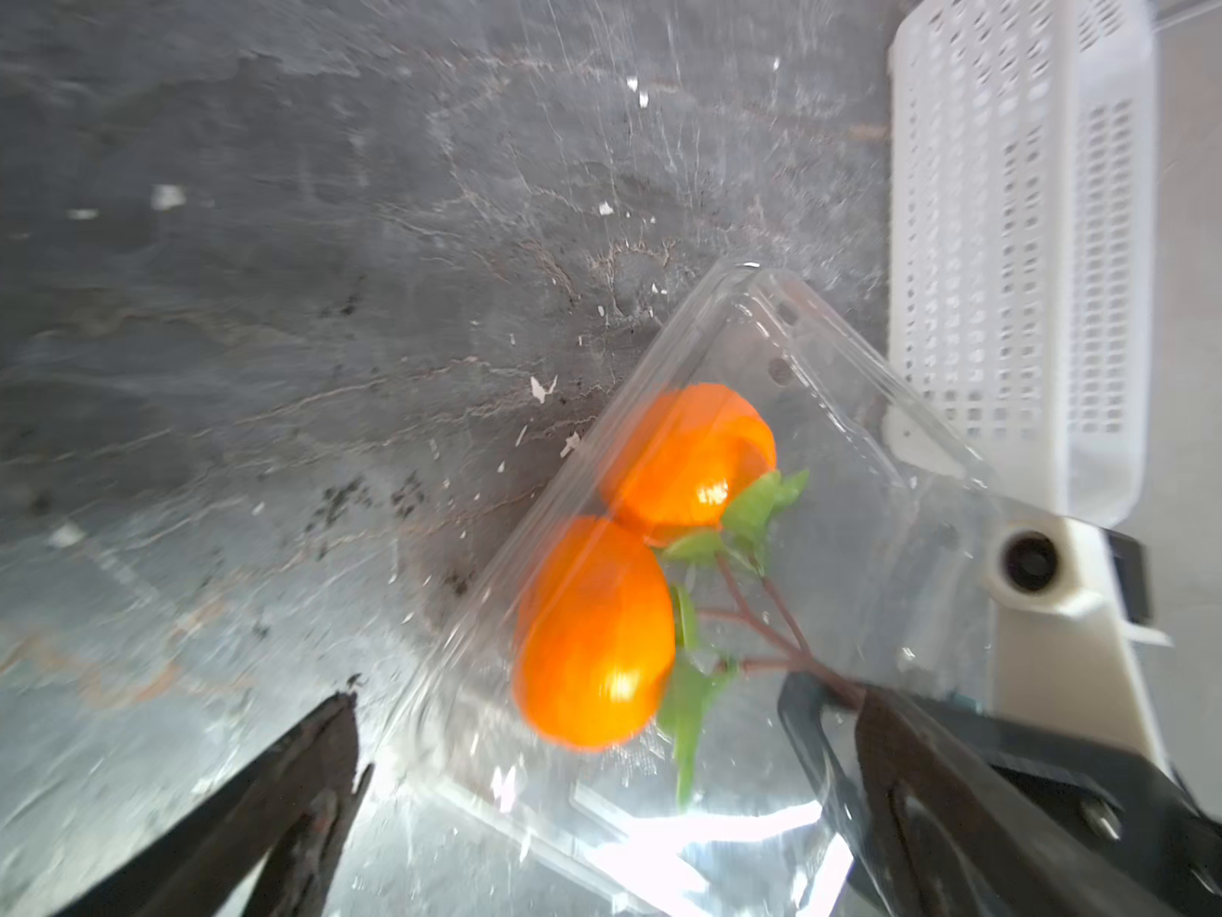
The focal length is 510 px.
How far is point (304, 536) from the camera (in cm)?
14.5
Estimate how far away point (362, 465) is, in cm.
15.4
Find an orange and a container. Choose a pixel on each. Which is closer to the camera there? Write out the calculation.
Orange: pixel (592, 679), depth ≈ 13.7 cm
Container: pixel (586, 804), depth ≈ 20.9 cm
Depths: 13.7 < 20.9
Closer to the camera: orange
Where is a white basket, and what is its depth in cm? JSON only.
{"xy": [1024, 81], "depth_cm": 26.3}
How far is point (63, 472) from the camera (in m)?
0.12
